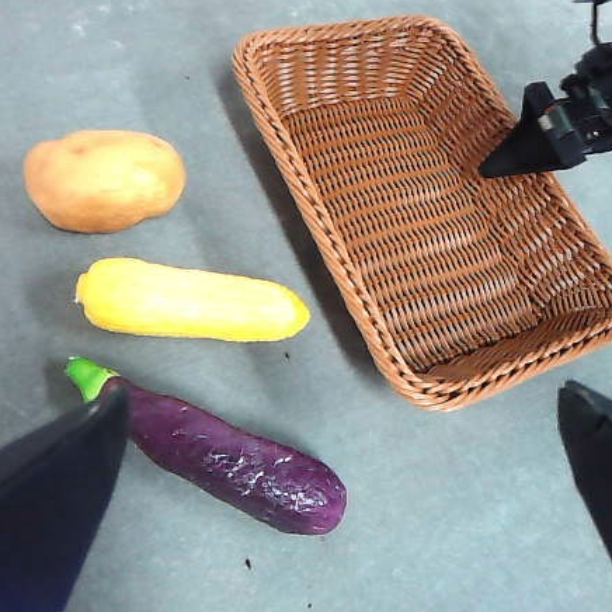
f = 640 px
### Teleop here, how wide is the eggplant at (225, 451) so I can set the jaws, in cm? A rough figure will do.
4 cm

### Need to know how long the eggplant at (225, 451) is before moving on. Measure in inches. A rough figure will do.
6 in

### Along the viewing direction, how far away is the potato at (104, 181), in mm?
376 mm

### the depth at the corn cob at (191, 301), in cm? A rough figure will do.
37 cm

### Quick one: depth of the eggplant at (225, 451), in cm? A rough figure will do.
33 cm

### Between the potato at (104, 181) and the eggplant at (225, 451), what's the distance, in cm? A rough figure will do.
17 cm

